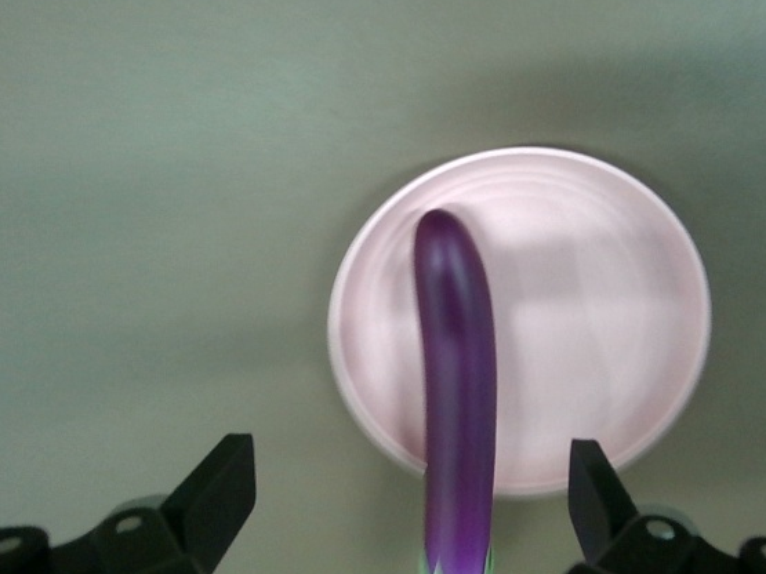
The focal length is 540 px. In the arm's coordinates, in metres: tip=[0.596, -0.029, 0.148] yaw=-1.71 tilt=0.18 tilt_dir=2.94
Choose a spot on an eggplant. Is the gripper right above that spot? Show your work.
Eggplant: pixel (458, 384)
Spot straight below the gripper: (426, 344)
Error right in the picture ~ 0.016 m
Error up in the picture ~ -0.017 m
Picture right, in the arm's axes = (cos(yaw), sin(yaw)) = (cos(-1.71), sin(-1.71)) = (-0.139, -0.990)
Picture up, in the arm's axes = (-sin(yaw), cos(yaw)) = (0.990, -0.139)
Move = error right * picture right + error up * picture up = 0.016 * (-0.139, -0.990) + (-0.017) * (0.990, -0.139) = (-0.019, -0.013) m
New position = tip + move = (0.596, -0.029) + (-0.019, -0.013) = (0.577, -0.042) m
Distance to move = sqrt((-0.019)**2 + (-0.013)**2) = 0.023 m
Lined up (within 0.02 m)? 0.023 >= 0.02, so no
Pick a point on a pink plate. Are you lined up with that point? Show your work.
Pink plate: pixel (609, 318)
Spot straight below the gripper: (426, 344)
Error right in the picture ~ 0.101 m
Error up in the picture ~ -0.004 m
Picture right, in the arm's axes = (cos(yaw), sin(yaw)) = (cos(-1.71), sin(-1.71)) = (-0.139, -0.990)
Picture up, in the arm's axes = (-sin(yaw), cos(yaw)) = (0.990, -0.139)
Move = error right * picture right + error up * picture up = 0.101 * (-0.139, -0.990) + (-0.004) * (0.990, -0.139) = (-0.018, -0.099) m
New position = tip + move = (0.596, -0.029) + (-0.018, -0.099) = (0.578, -0.128) m
Distance to move = sqrt((-0.018)**2 + (-0.099)**2) = 0.101 m
Lined up (within 0.02 m)? 0.101 >= 0.02, so no
